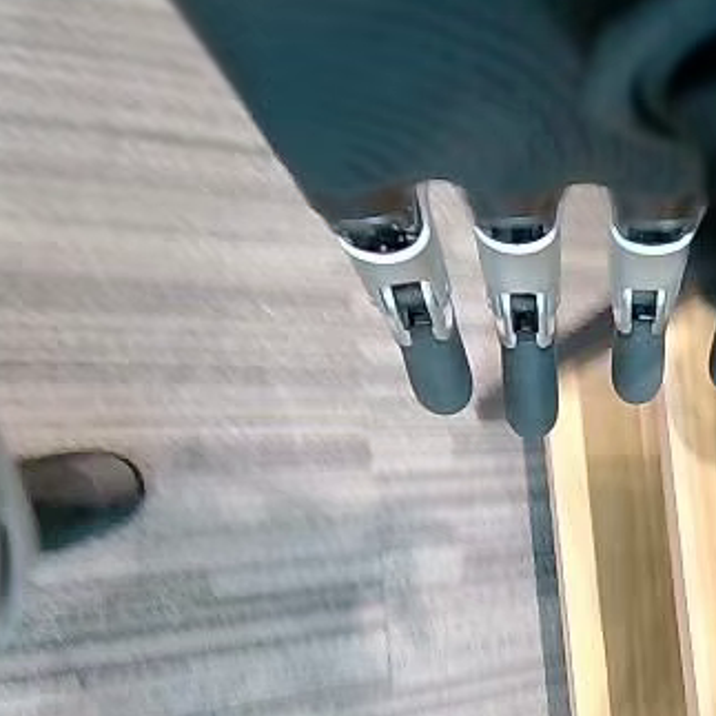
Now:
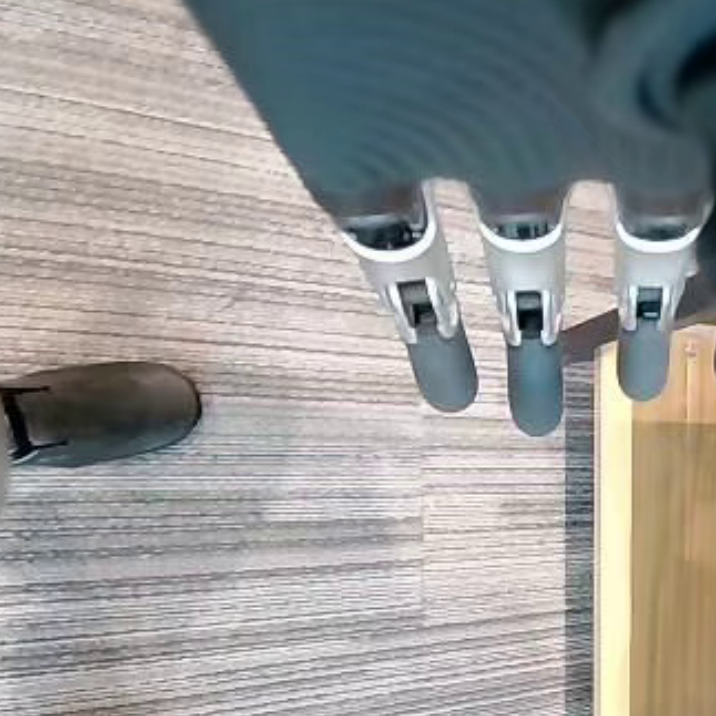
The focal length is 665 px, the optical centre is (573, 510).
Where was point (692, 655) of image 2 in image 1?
[673, 693]
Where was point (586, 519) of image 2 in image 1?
[552, 566]
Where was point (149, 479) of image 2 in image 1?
[93, 566]
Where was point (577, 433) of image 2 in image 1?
[536, 480]
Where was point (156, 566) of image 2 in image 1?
[103, 653]
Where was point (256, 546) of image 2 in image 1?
[207, 623]
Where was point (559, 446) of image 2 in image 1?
[521, 493]
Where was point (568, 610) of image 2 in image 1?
[546, 661]
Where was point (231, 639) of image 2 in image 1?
out of view
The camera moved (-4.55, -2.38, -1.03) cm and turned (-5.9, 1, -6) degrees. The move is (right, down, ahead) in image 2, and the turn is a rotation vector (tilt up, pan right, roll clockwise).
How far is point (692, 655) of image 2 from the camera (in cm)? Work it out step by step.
In image 1: (673, 693)
Lens distortion: small
Without the rotation = (673, 693) rotated by (5.9, -1, 6) degrees = (643, 629)
Shift in x = 643 - 692 = -49 px
Pixels from centre = 643 - 573 = 70 px
Depth = (focal length * move right - pixels from centre * move ahead) / shift = (665 * (-4.55) - 70 * (-1.03)) / (-49) = (-3025.75 - (-72.1)) / (-49) = -2953.65 / (-49) = 60.3 cm
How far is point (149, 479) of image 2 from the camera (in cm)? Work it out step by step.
In image 1: (93, 566)
Lens distortion: small
Without the rotation = (93, 566) rotated by (5.9, -1, 6) degrees = (75, 446)
Shift in x = 75 - 149 = -74 px
Pixels from centre = 75 - 573 = -498 px
Depth = (focal length * move right - pixels from centre * move ahead) / shift = (665 * (-4.55) - (-498) * (-1.03)) / (-74) = (-3025.75 - 512.94) / (-74) = -3538.69 / (-74) = 47.8 cm
